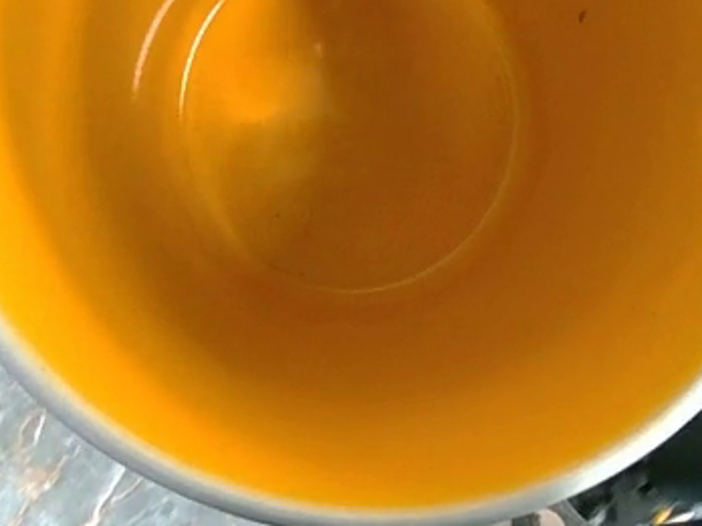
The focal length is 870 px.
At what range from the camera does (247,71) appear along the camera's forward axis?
149 millimetres

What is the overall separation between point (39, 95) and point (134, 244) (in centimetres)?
2.2

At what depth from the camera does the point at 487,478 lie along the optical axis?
0.077 metres

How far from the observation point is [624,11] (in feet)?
0.381

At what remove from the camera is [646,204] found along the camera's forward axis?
0.360ft

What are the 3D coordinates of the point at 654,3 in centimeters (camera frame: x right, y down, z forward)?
(3.8, -3.3, 10.9)

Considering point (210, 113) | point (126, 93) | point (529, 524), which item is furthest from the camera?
point (210, 113)

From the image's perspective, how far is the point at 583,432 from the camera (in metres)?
0.080

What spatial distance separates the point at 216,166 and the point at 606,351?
76 mm

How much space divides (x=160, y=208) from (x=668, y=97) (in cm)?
6.9

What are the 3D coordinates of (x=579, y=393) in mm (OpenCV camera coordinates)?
(24, 14, 88)

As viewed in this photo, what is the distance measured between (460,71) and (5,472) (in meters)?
0.222

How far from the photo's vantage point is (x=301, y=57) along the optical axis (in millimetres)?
153

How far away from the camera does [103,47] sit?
11.3cm

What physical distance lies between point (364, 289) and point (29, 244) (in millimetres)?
77

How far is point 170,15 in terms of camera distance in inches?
5.09

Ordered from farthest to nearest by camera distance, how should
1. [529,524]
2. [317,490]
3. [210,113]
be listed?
[210,113] > [529,524] > [317,490]

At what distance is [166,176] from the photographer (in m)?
0.131

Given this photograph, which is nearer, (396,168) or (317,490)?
(317,490)

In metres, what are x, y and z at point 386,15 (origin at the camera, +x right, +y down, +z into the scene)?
(0.006, -0.042, 0.153)

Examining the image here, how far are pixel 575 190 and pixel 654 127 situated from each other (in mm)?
21

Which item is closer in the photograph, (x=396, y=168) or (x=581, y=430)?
(x=581, y=430)

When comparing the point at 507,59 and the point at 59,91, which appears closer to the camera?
the point at 59,91
